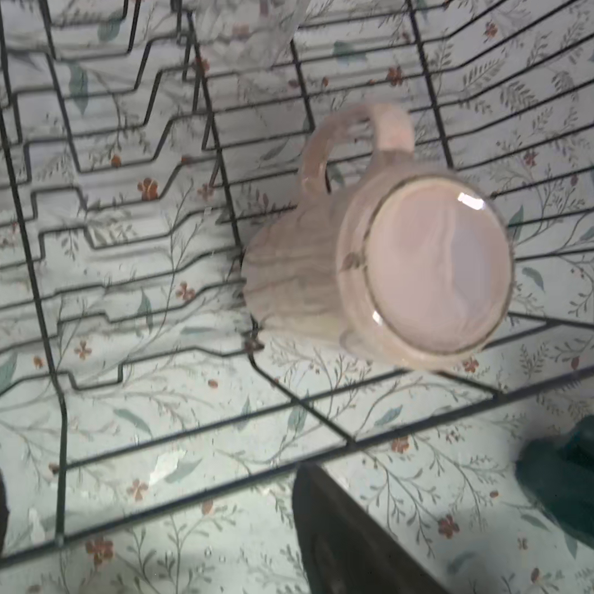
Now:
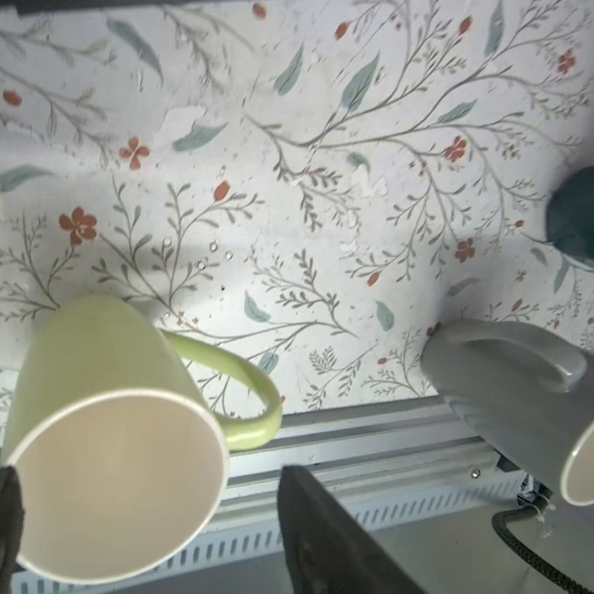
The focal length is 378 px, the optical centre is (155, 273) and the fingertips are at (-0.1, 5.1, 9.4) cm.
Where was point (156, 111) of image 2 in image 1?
[150, 457]
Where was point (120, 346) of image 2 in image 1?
out of view
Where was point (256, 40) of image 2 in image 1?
[214, 401]
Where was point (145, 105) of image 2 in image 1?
[142, 456]
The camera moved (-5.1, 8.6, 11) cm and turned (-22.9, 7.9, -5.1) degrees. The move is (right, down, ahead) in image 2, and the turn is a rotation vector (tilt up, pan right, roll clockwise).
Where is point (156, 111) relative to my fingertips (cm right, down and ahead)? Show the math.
In image 1: (150, 457)
Lens distortion: small, but non-square pixels can throw off triangulation
Depth ≈ 19.3 cm
Right of the camera ≈ 0.1 cm
Down from the camera ≈ -7.8 cm
From the fingertips = (right, down, depth) - fingertips = (0.1, -7.8, 19.3) - (-0.1, 5.1, 9.4) = (0.2, -12.9, 9.9) cm
Between the fingers? no
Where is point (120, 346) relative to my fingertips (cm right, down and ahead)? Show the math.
In image 1: out of view, so can't triangulate
Depth ≈ 14.8 cm
Right of the camera ≈ -1.4 cm
Down from the camera ≈ 2.7 cm
From the fingertips = (right, down, depth) - fingertips = (-1.4, 2.7, 14.8) - (-0.1, 5.1, 9.4) = (-1.3, -2.4, 5.4) cm
Between the fingers? no
